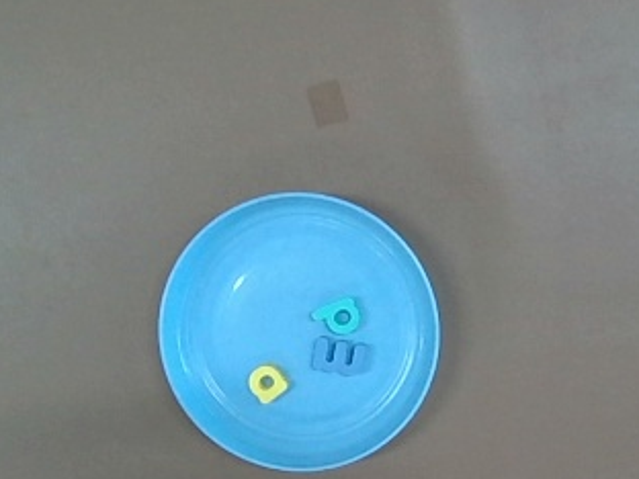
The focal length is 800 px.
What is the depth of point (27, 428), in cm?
59.2
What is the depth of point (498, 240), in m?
0.573
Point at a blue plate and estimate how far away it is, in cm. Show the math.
Location: (285, 258)
Endpoints: (160, 331), (439, 331)
Span in the image = 439 - 160 = 279 px
True span ≈ 19.7 cm
Distance = focal length × true span / span in the image = 800 × 19.7 / 279 = 56.5 cm
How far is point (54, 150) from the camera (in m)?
0.569
